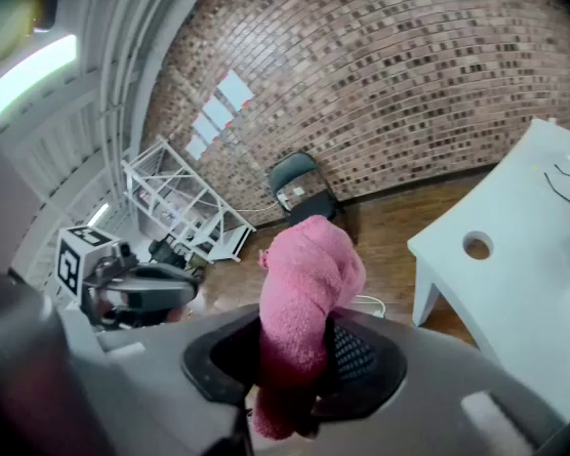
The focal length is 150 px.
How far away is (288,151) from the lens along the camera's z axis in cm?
134.3

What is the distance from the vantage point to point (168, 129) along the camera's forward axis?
143.5 cm

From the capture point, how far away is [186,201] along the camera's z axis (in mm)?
2198

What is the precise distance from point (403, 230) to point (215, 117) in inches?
73.65

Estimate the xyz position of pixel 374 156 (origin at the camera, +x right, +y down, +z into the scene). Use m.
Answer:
(0.748, -0.612, 1.118)

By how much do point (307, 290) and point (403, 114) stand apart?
1380 mm

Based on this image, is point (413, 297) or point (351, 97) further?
point (351, 97)

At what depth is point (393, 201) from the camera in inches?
44.56

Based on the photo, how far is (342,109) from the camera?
3.042ft

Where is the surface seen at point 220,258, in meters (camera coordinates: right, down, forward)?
(-1.038, 0.493, 2.404)

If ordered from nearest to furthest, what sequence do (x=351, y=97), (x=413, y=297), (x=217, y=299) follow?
(x=413, y=297) < (x=351, y=97) < (x=217, y=299)

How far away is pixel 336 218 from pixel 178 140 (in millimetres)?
2023

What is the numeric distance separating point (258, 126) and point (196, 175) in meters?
1.170

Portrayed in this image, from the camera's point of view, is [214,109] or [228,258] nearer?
[214,109]

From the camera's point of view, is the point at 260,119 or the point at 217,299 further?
the point at 217,299

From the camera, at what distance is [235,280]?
1838 mm

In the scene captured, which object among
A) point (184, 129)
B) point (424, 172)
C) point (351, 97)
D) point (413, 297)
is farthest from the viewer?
point (184, 129)

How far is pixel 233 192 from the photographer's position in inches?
78.91

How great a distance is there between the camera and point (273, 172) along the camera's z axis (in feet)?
4.186

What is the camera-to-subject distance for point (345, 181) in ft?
4.621

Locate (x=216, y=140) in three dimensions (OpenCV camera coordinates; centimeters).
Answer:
(-72.1, -90.5, 144.2)

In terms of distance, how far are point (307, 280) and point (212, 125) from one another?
1.766 m

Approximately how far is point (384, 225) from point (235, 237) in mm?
1993
